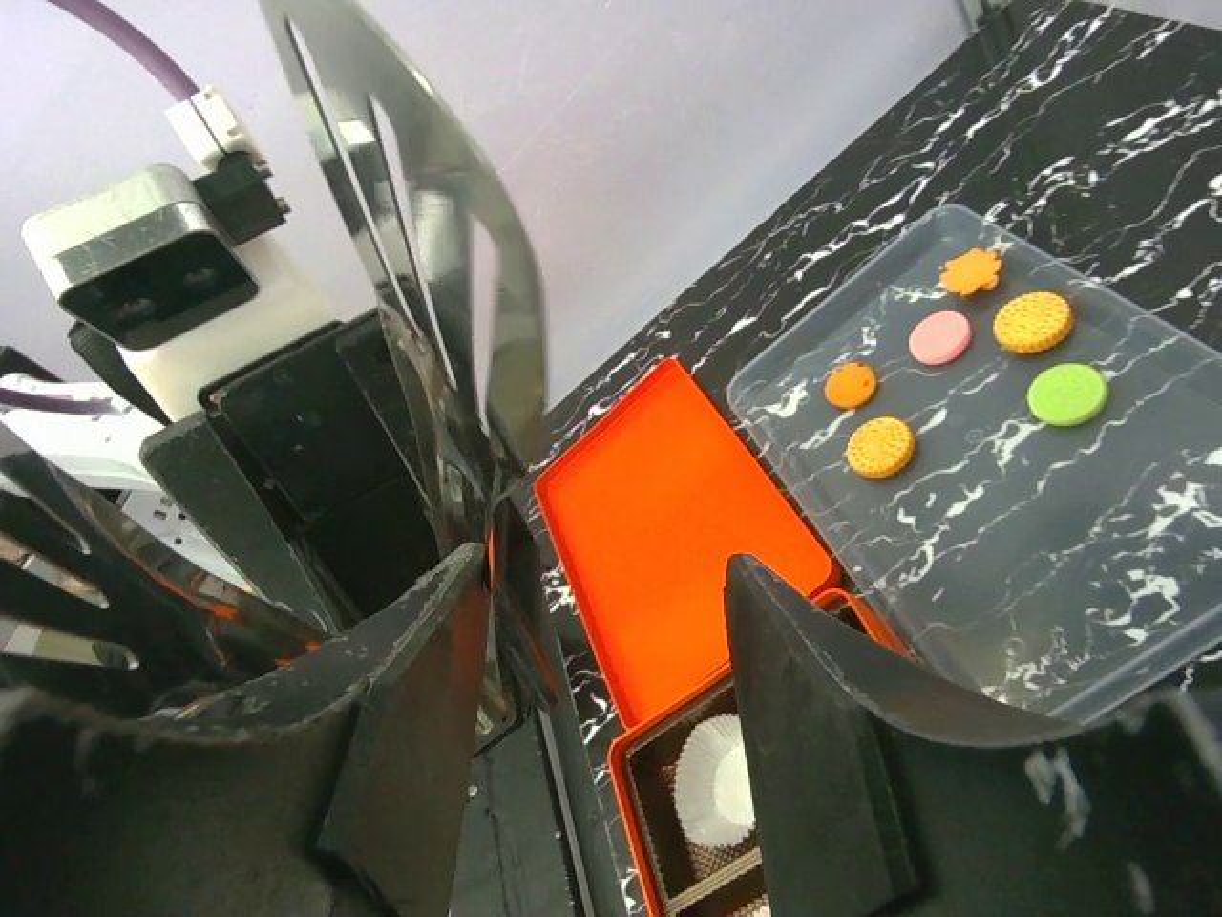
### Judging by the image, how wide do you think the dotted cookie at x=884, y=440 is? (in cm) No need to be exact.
5 centimetres.

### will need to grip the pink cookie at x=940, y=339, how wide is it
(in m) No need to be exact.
0.05 metres.

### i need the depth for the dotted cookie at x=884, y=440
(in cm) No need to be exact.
54 centimetres.

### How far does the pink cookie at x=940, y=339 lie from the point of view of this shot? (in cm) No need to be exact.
56 centimetres.

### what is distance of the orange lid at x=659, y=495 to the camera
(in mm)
679 millimetres.

